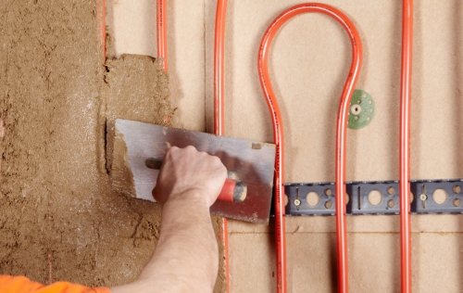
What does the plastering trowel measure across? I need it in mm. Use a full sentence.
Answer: The width across the plastering trowel works out to 129 mm.
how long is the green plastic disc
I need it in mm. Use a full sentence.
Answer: At its longest, the green plastic disc measures roughly 60 mm.
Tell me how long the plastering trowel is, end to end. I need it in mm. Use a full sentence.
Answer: The true length of the plastering trowel, not its pixel size, is 281 mm.
